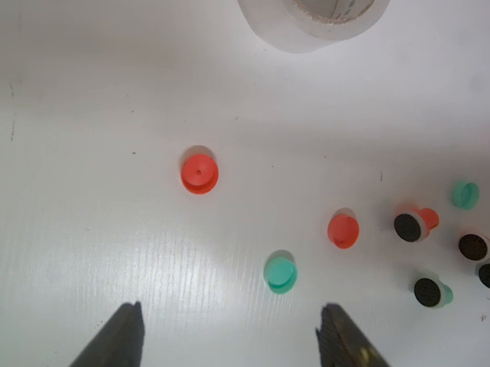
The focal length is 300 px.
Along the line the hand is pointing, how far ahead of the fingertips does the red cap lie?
12.1cm
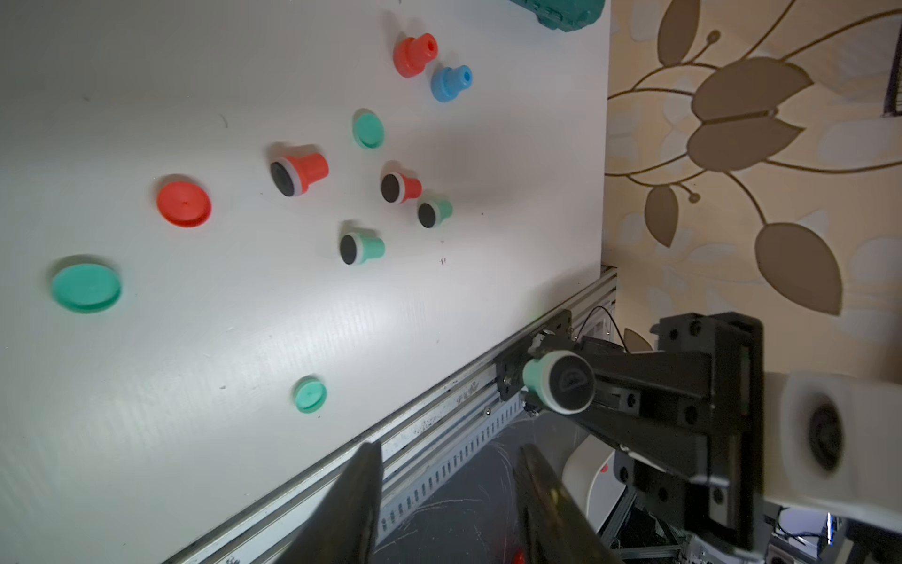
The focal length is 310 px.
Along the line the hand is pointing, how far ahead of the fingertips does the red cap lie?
13.5cm
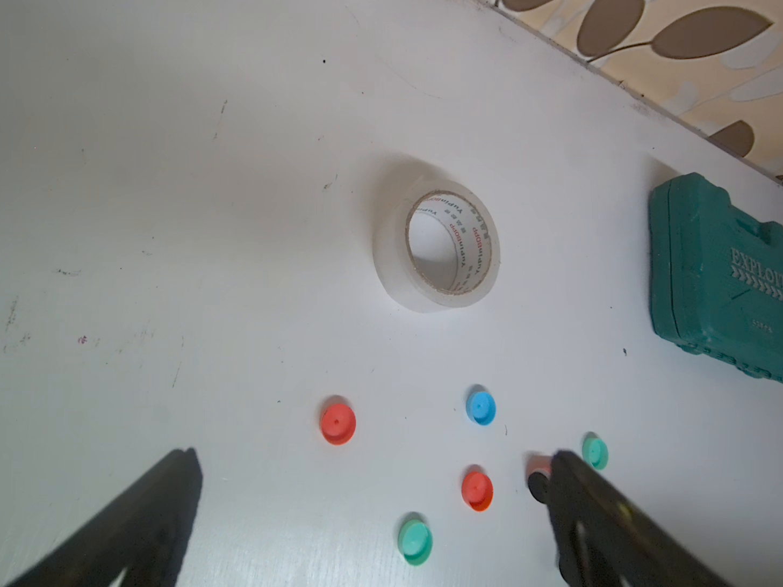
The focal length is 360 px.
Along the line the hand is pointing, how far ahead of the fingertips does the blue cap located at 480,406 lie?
16.6cm
